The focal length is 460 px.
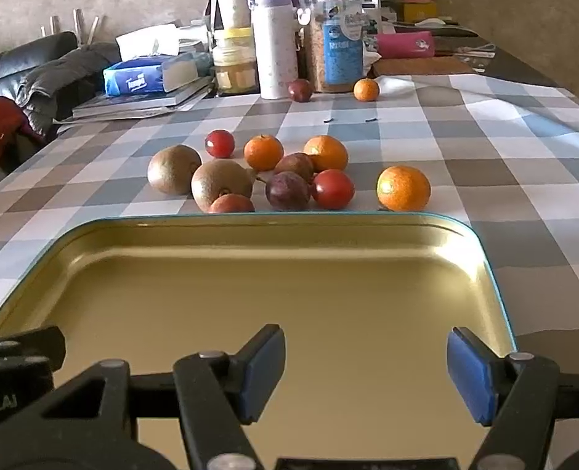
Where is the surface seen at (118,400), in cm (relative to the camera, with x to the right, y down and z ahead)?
(-3.2, 2.9, 7.5)

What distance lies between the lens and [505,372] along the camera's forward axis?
0.086m

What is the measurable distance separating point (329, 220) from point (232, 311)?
0.318 feet

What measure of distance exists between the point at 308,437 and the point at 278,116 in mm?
511

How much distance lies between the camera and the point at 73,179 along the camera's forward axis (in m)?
0.547

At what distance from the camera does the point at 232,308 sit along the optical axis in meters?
0.301

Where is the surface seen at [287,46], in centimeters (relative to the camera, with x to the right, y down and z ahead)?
(-1.0, -29.9, 69.4)

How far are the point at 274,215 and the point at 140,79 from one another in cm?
60.1

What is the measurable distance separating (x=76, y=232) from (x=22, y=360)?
236 millimetres

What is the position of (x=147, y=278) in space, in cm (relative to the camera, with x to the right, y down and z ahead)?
(-10.9, 3.3, 34.0)

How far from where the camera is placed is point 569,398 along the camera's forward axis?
2.99 inches

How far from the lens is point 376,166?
0.463m

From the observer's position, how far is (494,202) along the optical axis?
37.4cm

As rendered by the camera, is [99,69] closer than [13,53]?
Yes

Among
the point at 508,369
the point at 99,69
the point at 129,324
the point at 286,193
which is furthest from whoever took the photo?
the point at 99,69

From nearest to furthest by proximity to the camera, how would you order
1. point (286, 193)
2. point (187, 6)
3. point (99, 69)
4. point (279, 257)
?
point (279, 257) < point (286, 193) < point (99, 69) < point (187, 6)

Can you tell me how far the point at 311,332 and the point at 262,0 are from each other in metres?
0.572

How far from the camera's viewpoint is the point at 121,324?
29.7cm

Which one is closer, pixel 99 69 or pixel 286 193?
pixel 286 193

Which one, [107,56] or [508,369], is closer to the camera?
[508,369]

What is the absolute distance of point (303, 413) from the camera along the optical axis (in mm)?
223

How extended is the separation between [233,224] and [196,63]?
63.9cm

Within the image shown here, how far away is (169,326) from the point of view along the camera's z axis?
0.292 m
